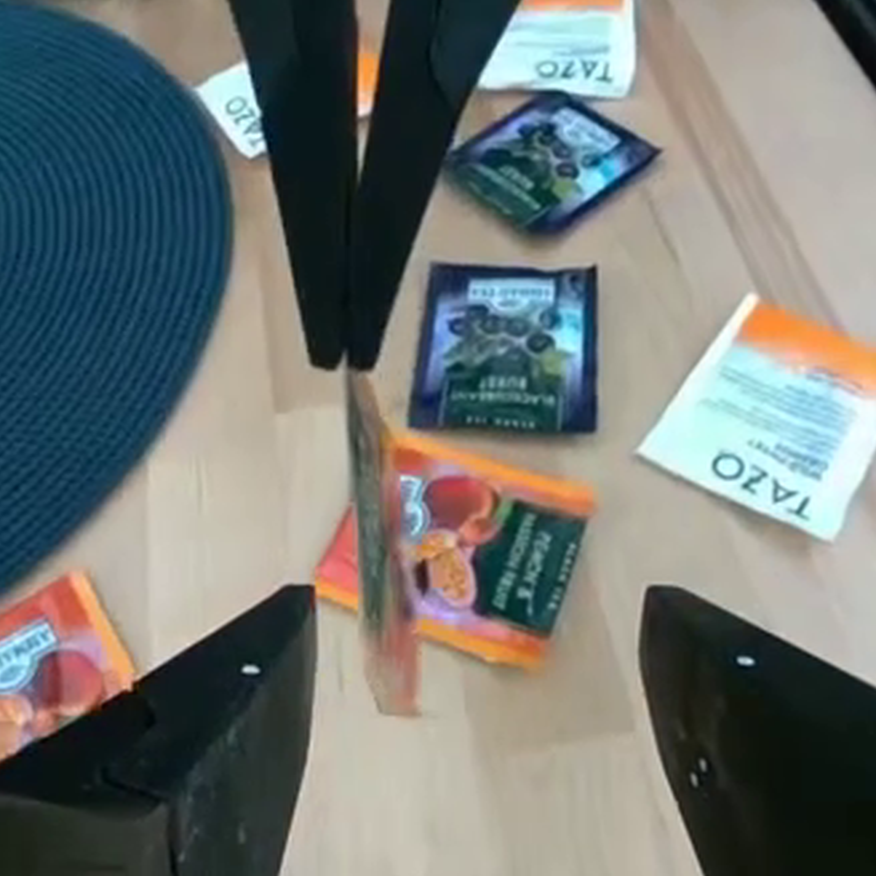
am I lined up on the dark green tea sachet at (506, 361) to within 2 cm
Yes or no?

No.

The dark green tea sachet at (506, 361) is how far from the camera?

Approx. 31.0 cm.

